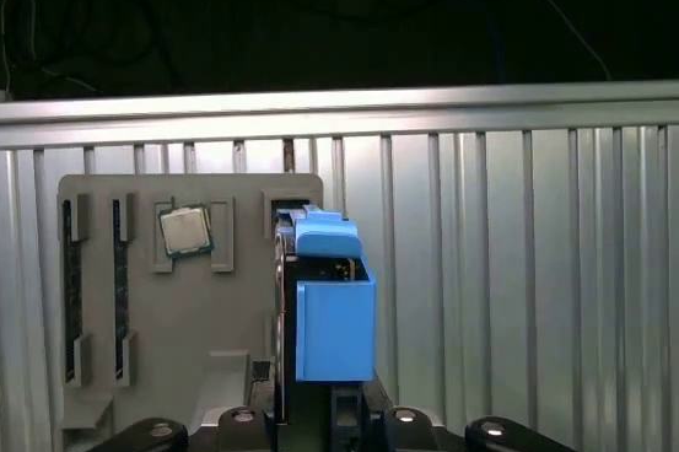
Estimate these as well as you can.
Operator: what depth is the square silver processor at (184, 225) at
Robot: 14.6 inches
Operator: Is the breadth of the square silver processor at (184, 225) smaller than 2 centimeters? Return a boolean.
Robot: False
